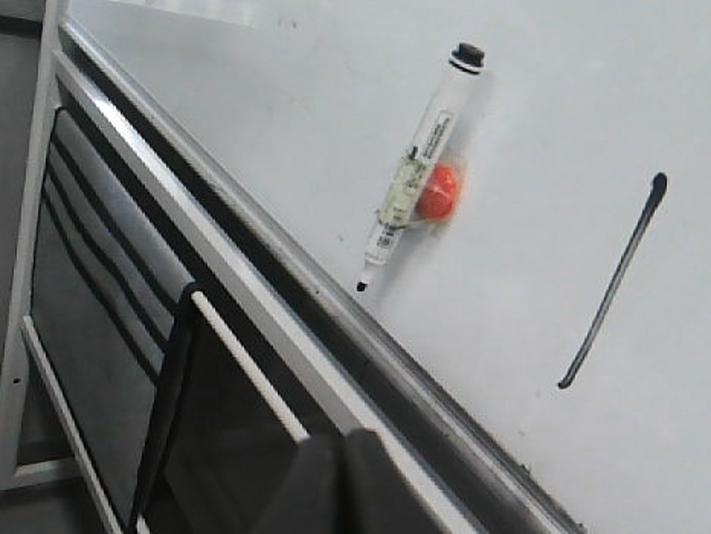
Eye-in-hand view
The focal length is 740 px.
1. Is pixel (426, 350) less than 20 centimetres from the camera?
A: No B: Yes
A
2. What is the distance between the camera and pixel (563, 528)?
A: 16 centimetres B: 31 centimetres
B
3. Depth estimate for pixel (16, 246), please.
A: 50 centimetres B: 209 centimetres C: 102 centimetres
C
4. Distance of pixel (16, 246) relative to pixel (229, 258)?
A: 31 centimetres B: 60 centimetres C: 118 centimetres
B
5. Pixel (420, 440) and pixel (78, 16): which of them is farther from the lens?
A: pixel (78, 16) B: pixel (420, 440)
A
